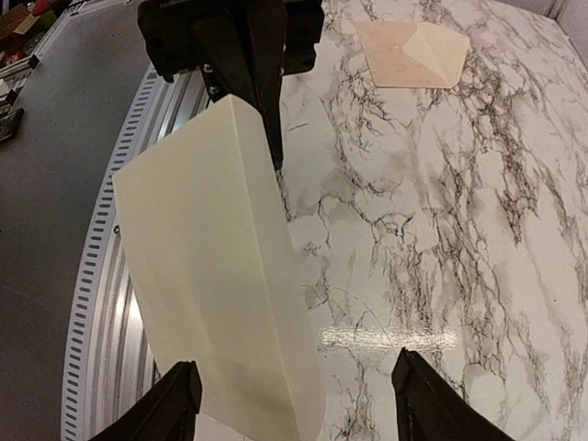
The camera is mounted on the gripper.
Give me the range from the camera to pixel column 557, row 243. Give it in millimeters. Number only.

287

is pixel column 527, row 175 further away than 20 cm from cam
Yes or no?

yes

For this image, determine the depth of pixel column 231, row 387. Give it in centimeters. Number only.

12.1

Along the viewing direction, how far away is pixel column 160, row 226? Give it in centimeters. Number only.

13.5

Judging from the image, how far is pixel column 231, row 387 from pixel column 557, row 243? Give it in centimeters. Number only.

39.2

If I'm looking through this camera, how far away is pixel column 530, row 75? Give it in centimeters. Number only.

38.5

